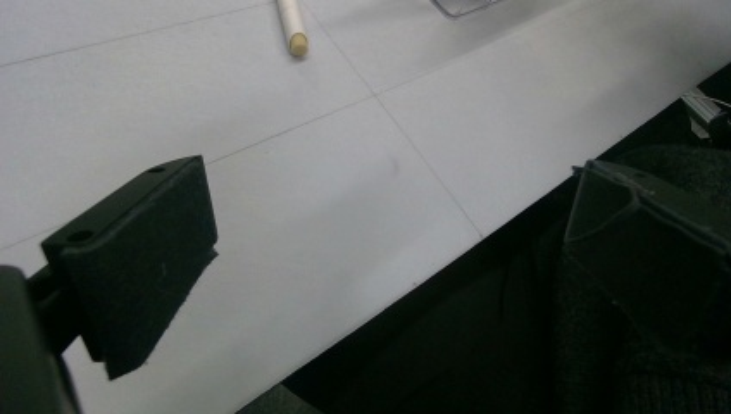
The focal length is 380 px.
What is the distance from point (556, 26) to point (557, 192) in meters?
0.15

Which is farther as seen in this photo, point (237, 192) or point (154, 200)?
point (237, 192)

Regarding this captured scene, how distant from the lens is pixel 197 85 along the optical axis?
0.20 meters

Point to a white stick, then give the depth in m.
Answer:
(292,26), 0.224 m

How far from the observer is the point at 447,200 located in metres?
0.21

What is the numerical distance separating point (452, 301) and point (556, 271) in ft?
0.27

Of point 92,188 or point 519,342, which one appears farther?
point 519,342

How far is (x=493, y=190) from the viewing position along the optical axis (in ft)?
0.73

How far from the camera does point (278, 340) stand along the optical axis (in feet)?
0.53

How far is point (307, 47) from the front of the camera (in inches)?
8.79

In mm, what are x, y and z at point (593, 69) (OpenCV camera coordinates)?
(181, -109, 295)

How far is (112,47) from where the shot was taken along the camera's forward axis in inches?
7.91

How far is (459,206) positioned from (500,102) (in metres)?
0.09

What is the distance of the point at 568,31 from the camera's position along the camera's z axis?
1.007 ft

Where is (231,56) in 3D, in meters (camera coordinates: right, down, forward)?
(-0.078, -0.088, 0.217)

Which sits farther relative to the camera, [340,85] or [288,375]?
[340,85]

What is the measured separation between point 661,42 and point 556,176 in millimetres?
217

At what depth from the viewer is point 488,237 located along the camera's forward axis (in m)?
0.21
